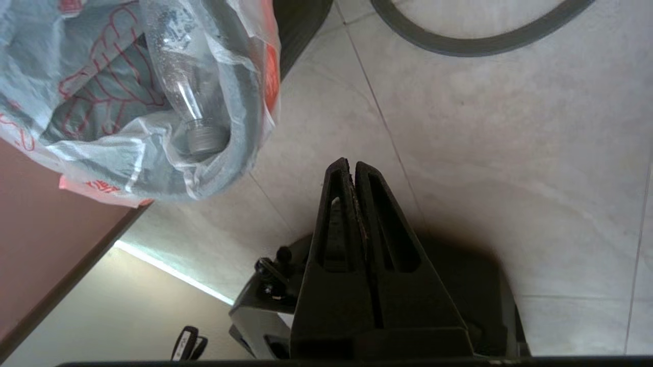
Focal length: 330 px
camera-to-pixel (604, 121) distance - 0.387m
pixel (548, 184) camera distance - 0.468m
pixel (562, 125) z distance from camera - 0.405m
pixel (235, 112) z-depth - 0.200m
